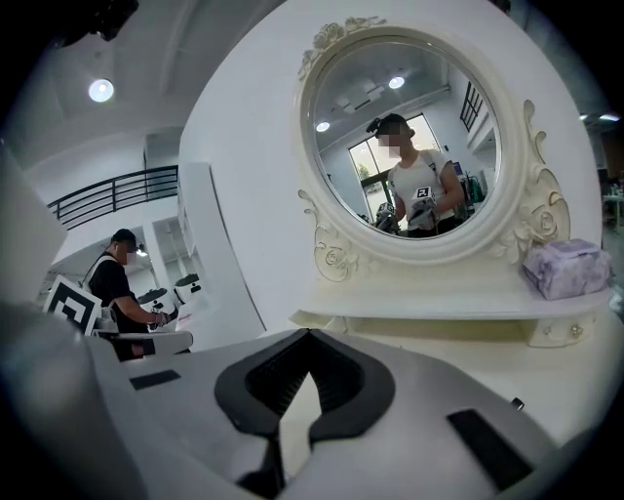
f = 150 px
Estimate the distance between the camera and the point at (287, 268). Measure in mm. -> 664 mm
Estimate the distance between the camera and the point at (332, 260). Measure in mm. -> 412 mm
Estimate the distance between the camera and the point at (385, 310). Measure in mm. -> 257 mm
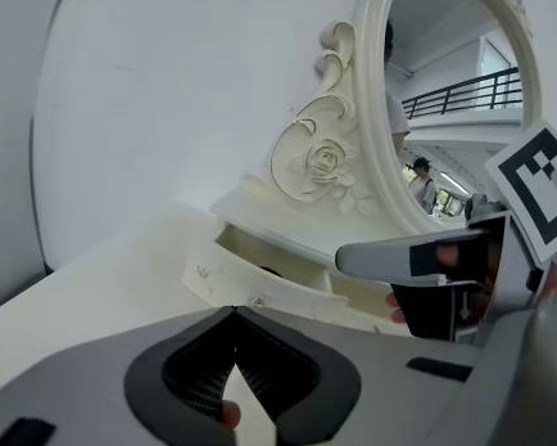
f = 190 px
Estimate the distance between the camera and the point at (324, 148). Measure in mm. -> 293 mm
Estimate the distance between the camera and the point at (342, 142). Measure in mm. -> 302 mm
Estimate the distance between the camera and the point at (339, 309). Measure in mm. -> 197 mm
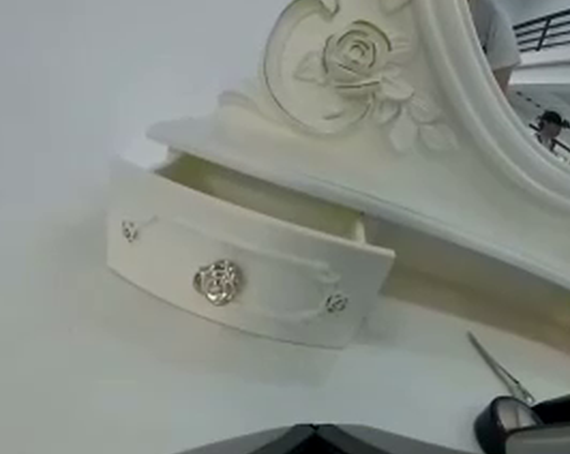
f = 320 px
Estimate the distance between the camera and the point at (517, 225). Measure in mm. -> 325 mm
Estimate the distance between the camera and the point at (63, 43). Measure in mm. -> 345 mm
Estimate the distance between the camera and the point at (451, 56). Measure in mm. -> 267 mm
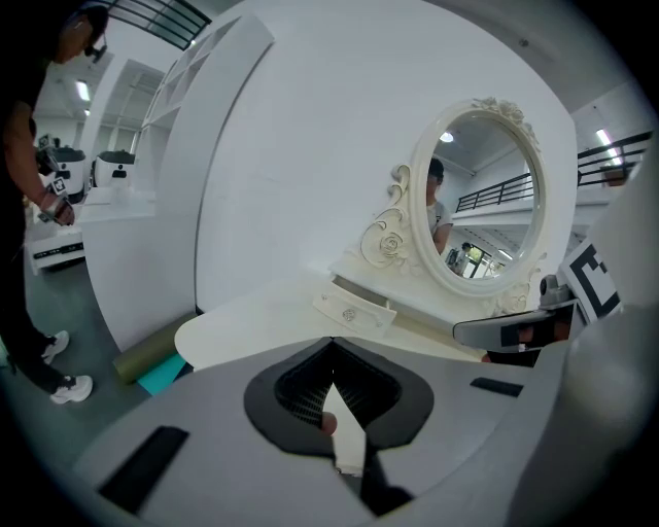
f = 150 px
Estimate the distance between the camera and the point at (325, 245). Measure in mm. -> 520 mm
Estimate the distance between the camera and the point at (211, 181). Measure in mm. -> 618 mm
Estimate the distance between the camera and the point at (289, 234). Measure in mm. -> 552 mm
